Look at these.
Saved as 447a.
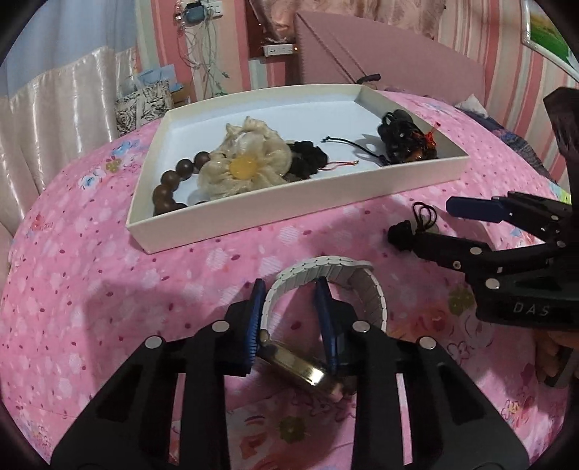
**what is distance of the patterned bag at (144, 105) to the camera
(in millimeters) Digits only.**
527

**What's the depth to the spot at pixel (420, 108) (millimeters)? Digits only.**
326

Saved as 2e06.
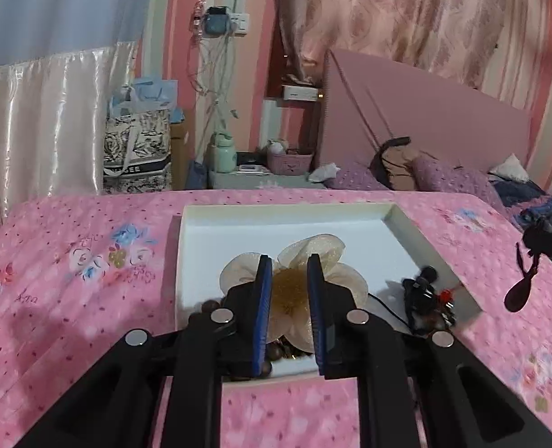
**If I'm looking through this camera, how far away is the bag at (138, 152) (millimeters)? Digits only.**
679

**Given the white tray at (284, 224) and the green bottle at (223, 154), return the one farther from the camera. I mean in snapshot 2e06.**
green bottle

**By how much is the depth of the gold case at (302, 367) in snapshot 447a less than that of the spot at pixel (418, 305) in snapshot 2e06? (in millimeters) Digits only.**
201

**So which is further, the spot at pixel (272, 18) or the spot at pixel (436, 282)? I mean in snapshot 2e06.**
spot at pixel (272, 18)

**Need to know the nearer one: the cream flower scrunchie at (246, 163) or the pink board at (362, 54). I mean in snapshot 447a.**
cream flower scrunchie

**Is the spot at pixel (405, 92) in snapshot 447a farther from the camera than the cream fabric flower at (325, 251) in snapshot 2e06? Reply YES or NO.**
YES

